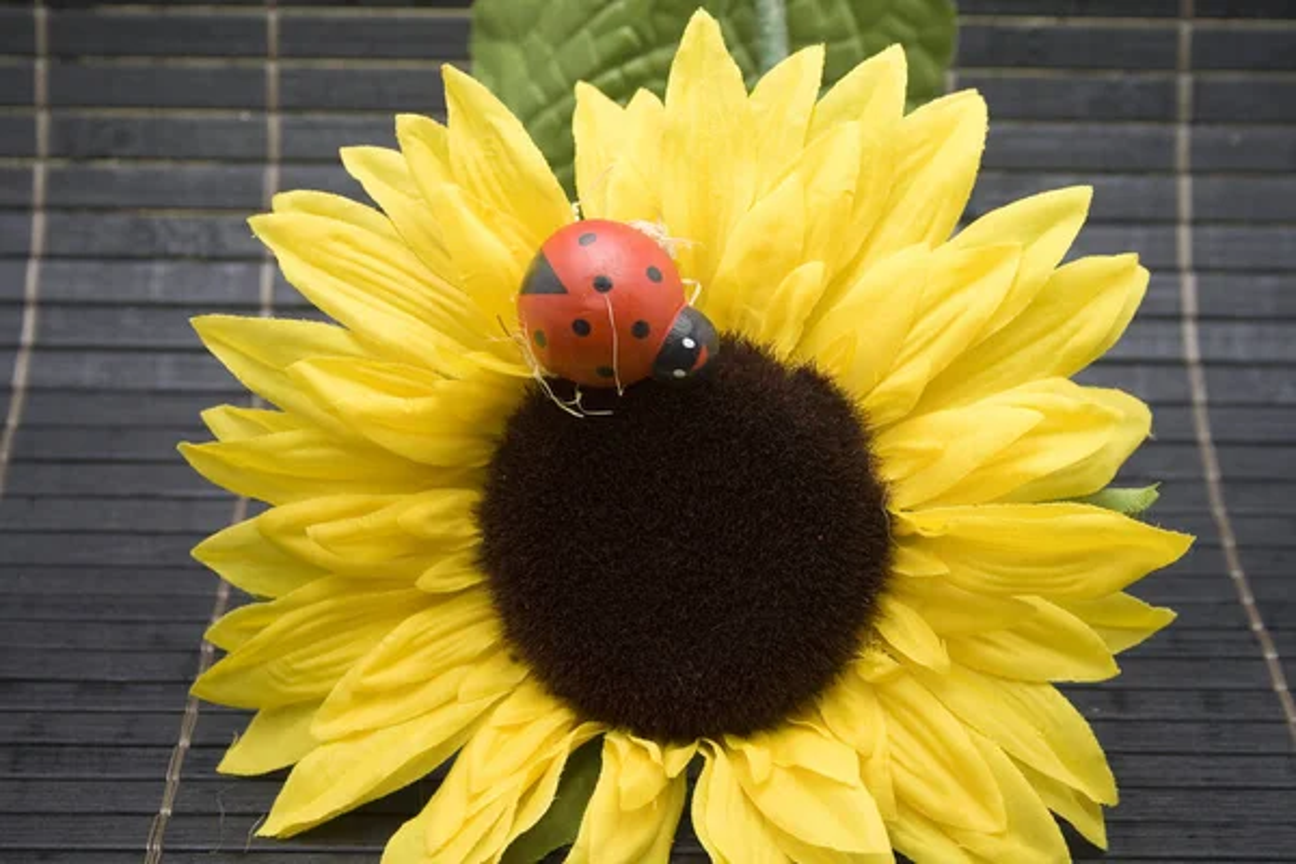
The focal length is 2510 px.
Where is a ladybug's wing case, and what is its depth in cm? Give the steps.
Position in the image: (599, 303)
Edges: (579, 383), (621, 223)
Size in the image = √((621 - 579)² + (383 - 223)²) = 165 px
True size ≈ 2.4 cm
Distance = focal length · true size / size in the image = 2510 · 2.4 / 165 = 36.5 cm
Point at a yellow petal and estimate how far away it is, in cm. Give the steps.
Position in the image: (1044, 547)
Edges: (906, 523), (1182, 554)
Size in the image = √((1182 - 906)² + (554 - 523)²) = 278 px
True size ≈ 4.2 cm
Distance = focal length · true size / size in the image = 2510 · 4.2 / 278 = 37.9 cm
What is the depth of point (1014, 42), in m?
0.56
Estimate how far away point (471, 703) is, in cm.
39.6
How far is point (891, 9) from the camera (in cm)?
44.5
